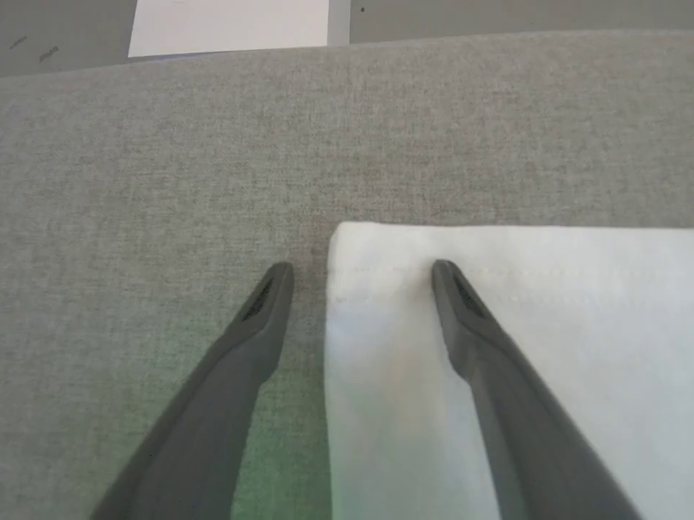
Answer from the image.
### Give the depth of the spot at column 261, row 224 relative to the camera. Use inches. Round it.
4

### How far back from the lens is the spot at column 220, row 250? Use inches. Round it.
4

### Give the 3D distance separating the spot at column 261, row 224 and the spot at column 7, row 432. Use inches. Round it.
4

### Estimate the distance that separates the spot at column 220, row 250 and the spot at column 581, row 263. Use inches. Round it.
4

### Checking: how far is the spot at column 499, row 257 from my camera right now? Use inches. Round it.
4

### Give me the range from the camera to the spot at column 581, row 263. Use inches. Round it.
4

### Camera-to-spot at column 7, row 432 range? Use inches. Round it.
4

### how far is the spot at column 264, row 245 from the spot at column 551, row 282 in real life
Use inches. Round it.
3

